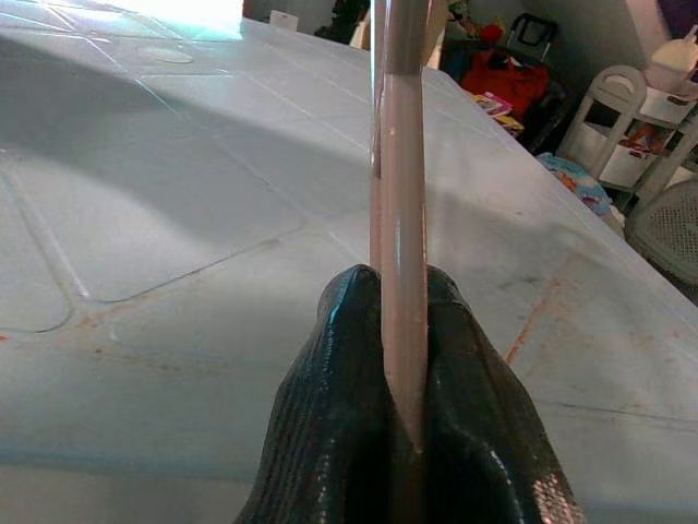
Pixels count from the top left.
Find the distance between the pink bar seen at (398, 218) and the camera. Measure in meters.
0.075 m from the camera.
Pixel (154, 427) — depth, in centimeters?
Close to 11.3 cm.
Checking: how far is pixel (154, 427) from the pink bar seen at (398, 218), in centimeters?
They're about 8.5 cm apart.
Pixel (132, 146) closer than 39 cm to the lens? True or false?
True
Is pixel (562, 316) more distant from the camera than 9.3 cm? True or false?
True
